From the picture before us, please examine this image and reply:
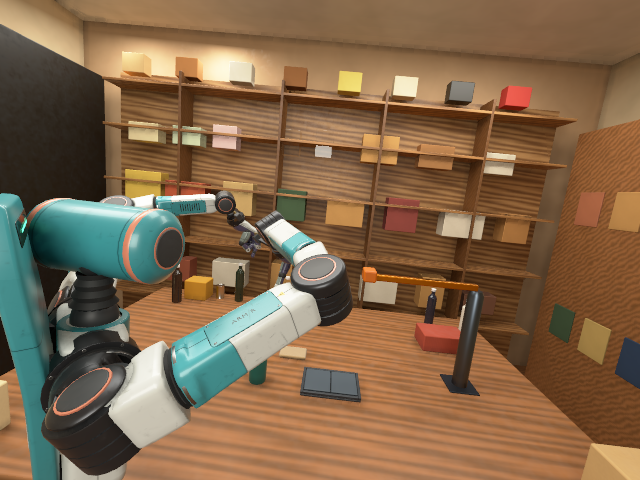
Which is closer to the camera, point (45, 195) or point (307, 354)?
point (307, 354)

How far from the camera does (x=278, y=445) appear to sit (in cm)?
98.3

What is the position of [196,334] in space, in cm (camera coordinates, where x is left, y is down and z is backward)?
(18.1, 13.8, -42.4)

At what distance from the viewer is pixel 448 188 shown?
278.7 cm

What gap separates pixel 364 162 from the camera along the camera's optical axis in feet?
8.662

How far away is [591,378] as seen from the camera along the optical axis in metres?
2.236

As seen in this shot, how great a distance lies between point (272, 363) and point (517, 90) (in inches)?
112.93

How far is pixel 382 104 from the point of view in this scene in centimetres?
249.6

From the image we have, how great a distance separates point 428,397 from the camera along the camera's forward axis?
4.274ft

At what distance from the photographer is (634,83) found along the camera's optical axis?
98.10 inches

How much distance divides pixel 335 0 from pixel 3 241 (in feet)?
8.656

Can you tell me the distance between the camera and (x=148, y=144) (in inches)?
112.03

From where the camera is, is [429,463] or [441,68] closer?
[429,463]

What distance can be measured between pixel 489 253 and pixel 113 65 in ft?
13.748

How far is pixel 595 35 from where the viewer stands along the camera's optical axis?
230.5 cm

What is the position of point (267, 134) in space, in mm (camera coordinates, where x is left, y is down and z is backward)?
(503, -1012, -2783)

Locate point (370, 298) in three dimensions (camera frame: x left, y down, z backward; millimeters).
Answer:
(-482, 559, -2771)

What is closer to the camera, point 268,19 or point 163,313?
point 163,313

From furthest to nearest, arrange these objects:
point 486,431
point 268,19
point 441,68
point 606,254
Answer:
1. point 441,68
2. point 268,19
3. point 606,254
4. point 486,431

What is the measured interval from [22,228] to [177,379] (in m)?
0.307

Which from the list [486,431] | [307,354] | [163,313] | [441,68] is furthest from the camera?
[441,68]

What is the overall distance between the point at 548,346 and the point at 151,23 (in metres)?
4.828

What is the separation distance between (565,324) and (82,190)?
14.669 feet
